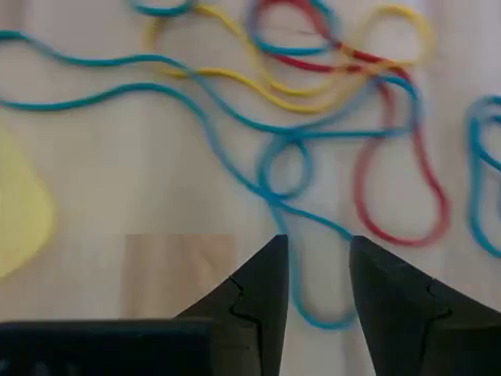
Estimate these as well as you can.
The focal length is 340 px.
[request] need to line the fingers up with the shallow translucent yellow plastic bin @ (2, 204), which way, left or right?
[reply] left
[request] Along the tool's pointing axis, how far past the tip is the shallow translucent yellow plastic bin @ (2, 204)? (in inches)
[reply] 0.8 inches
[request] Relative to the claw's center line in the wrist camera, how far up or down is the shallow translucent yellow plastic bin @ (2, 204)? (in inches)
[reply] 0.3 inches up
